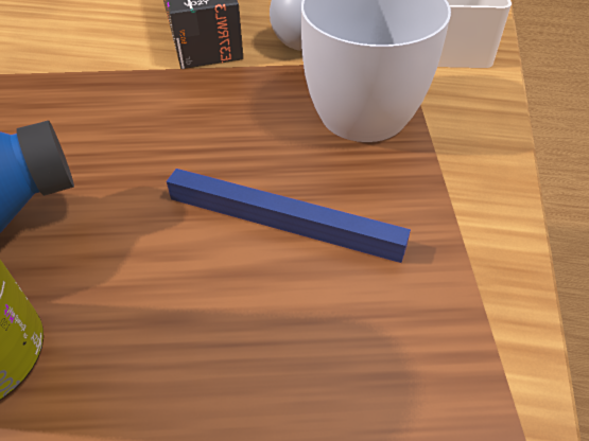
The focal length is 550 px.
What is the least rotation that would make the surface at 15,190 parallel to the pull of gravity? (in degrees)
2
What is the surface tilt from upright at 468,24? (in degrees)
0
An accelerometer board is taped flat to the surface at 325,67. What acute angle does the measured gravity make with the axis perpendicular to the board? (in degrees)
88
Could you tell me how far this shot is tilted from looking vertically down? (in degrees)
43
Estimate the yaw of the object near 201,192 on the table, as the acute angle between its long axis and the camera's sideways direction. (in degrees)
20
